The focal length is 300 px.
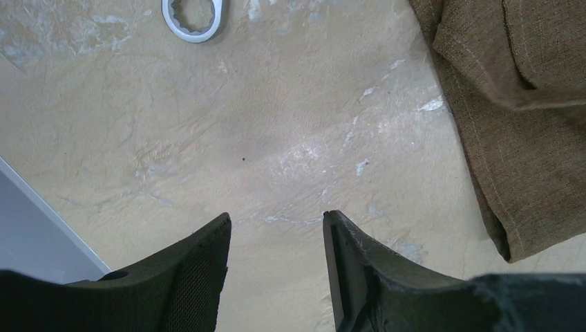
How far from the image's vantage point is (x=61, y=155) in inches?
7.57

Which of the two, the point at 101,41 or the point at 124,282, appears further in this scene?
the point at 101,41

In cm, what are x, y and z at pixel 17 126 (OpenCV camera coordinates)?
(-17.3, -2.6, 18.2)

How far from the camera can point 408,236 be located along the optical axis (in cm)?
23.5

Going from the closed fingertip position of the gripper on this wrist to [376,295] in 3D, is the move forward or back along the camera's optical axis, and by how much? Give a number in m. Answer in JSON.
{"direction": "back", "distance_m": 0.077}

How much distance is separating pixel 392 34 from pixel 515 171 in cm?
13.1

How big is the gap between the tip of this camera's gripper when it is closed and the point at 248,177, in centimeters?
6.5

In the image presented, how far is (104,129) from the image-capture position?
0.608ft

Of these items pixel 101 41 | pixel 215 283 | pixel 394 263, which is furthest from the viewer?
pixel 101 41

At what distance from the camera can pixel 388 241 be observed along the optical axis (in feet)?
0.776

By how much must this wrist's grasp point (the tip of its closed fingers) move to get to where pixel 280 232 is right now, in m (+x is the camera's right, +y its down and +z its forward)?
(-0.006, 0.023, 0.080)

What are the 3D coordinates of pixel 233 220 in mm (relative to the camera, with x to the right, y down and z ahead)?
(-48, 38, 221)

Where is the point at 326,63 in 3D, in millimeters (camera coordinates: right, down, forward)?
(17, -61, 172)

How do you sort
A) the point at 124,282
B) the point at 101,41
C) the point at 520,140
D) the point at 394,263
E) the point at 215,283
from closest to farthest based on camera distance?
the point at 124,282, the point at 394,263, the point at 215,283, the point at 101,41, the point at 520,140

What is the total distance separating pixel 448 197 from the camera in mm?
219

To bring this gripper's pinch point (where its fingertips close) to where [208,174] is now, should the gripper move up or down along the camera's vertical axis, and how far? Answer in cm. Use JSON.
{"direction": "up", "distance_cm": 2.1}

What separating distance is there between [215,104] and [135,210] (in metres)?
0.103

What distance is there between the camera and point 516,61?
17.5 centimetres

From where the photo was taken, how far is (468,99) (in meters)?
0.183

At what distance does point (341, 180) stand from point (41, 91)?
7.61 inches

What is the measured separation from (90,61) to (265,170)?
0.392 ft

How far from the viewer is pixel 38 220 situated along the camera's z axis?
0.215 meters

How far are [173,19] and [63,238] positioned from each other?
0.617 feet

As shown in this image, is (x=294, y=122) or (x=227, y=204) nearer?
(x=294, y=122)

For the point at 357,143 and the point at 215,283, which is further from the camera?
the point at 357,143

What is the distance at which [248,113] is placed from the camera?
0.184 meters

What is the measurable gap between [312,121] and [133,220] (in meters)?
0.151
